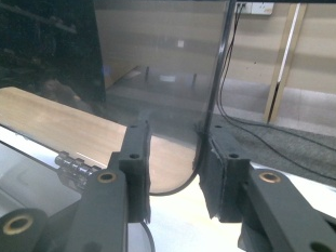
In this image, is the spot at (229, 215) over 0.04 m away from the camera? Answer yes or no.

yes

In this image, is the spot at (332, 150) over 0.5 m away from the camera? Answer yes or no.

yes

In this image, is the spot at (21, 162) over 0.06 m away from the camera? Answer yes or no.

yes

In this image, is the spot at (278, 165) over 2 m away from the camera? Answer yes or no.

no

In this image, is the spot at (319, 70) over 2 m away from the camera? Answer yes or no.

no

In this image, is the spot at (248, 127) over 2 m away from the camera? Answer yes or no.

no

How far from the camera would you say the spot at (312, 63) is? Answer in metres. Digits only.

1.102

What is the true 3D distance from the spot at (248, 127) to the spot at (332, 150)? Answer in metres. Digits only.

0.406

